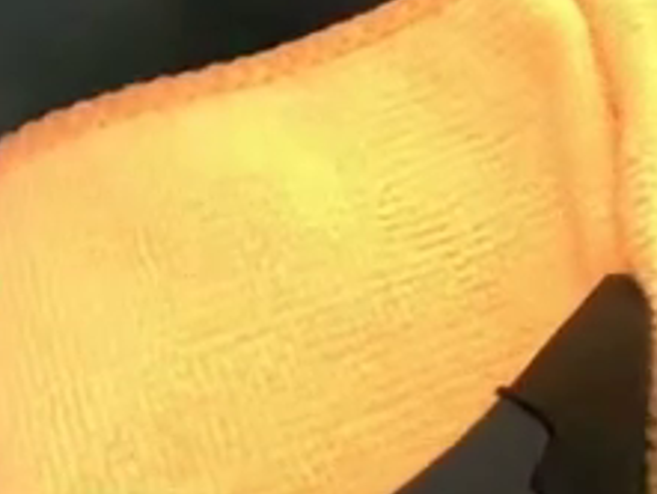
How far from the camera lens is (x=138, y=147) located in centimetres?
15.1

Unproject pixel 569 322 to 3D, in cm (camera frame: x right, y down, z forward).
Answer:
(2.2, 0.7, 8.9)

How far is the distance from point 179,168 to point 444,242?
4.2cm

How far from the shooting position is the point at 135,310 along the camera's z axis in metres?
0.143

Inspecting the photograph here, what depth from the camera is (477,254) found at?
0.128 metres

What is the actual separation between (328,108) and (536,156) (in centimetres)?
3.2

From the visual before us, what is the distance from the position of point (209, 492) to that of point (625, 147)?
0.067 meters

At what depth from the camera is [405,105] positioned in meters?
0.138

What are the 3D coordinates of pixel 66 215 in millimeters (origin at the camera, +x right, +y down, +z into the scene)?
(-36, -5, 151)

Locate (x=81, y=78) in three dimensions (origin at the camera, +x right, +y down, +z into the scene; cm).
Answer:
(-4.2, -3.0, 18.1)

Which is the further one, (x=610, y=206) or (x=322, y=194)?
(x=322, y=194)

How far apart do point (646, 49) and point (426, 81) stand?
0.109 ft

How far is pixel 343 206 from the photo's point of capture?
0.137 m

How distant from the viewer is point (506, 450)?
6.6cm

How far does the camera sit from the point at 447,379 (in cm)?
12.5

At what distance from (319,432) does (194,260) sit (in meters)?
0.031

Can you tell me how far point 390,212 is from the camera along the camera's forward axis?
0.440ft

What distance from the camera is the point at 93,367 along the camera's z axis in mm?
142

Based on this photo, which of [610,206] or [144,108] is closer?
[610,206]

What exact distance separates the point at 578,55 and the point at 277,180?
0.046m
